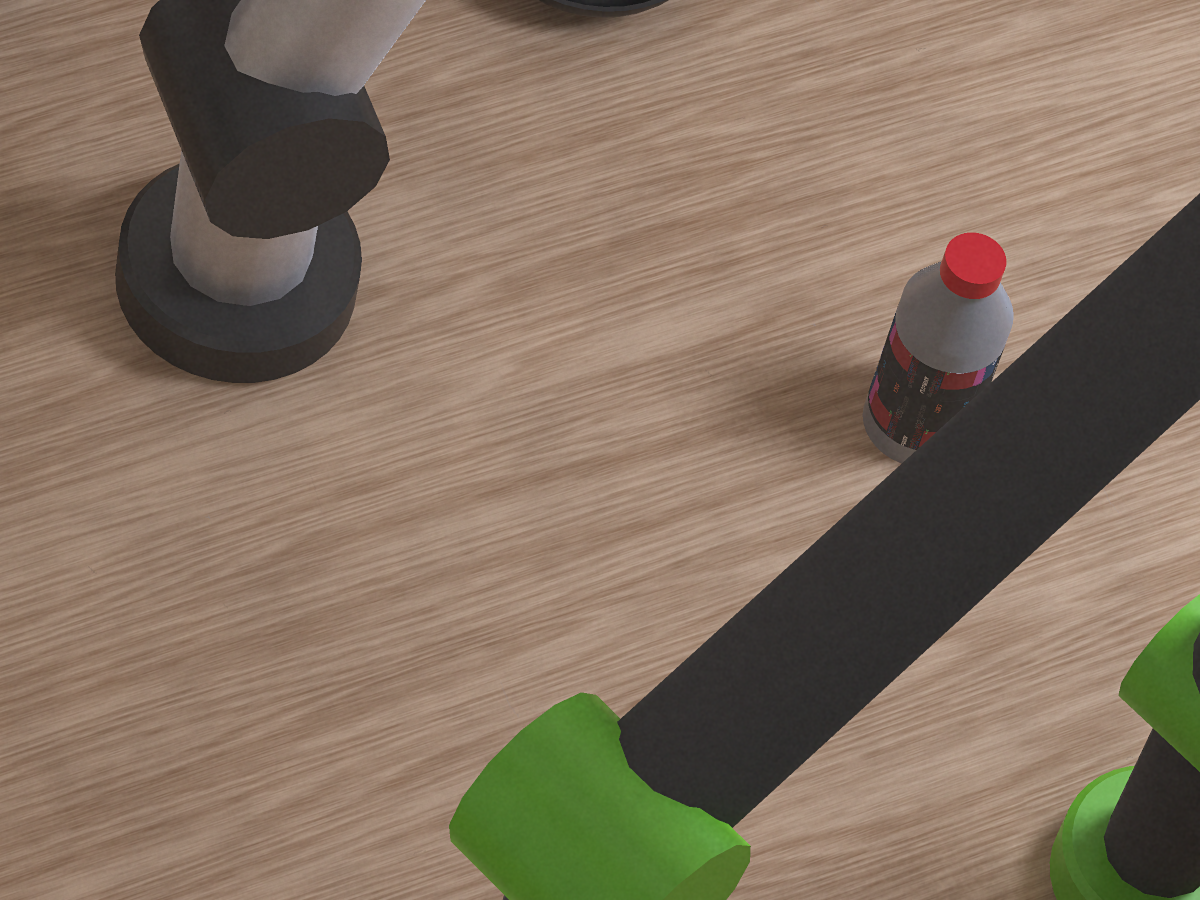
As for the bottle at x=939, y=345 and the spot at x=910, y=518, the farther away is the bottle at x=939, y=345.
In camera coordinates, the spot at x=1189, y=421 has a depth of 9 ft.
From where the picture was taken, the spot at x=195, y=345 is about 8 ft away.
